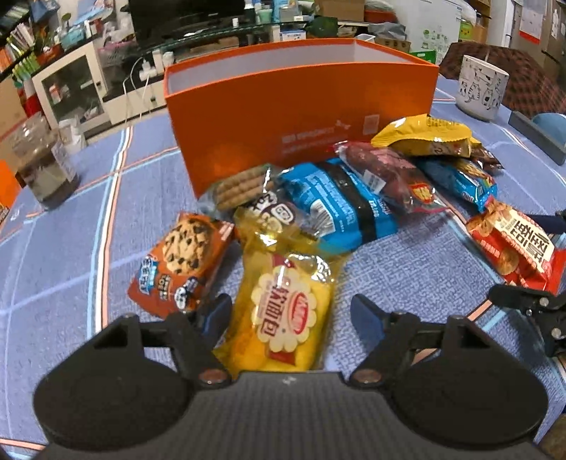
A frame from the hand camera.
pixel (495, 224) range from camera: 158mm
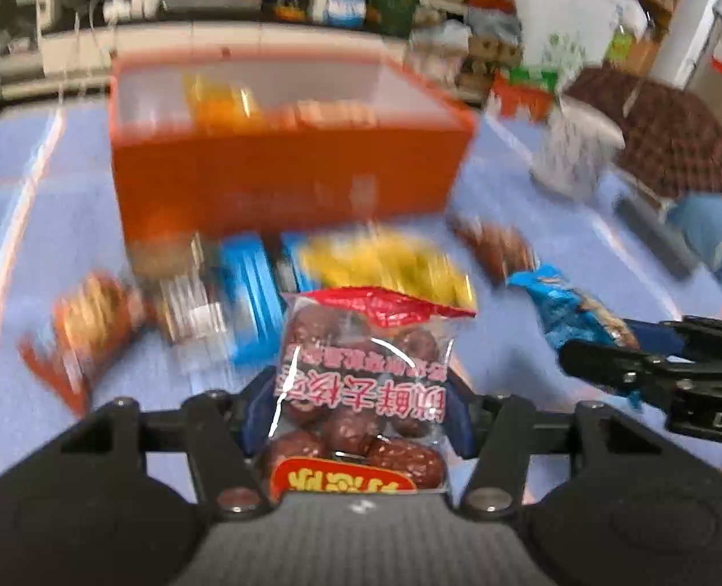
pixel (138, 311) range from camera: 224mm
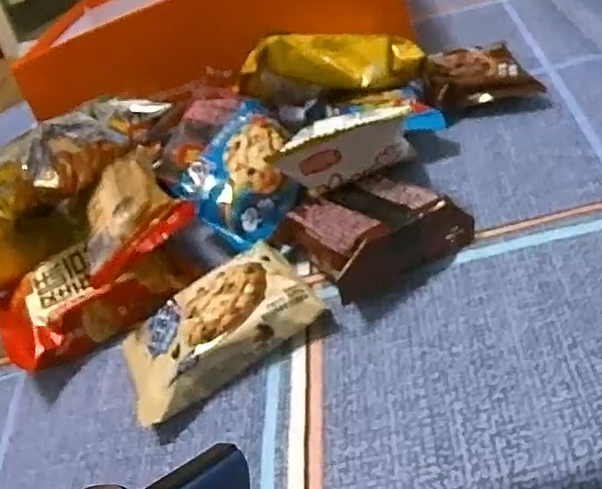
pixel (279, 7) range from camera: 434mm
